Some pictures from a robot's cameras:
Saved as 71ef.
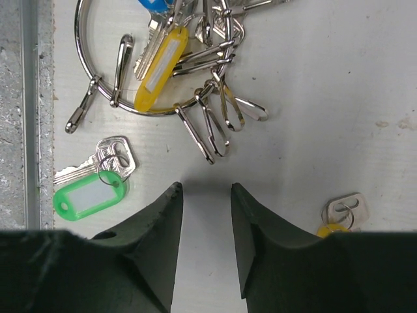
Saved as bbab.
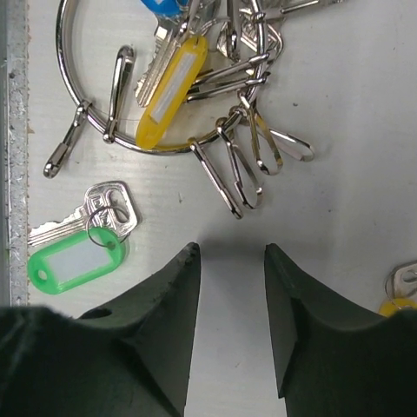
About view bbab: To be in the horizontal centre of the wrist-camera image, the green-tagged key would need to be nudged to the right.
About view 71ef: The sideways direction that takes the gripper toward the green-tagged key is left.
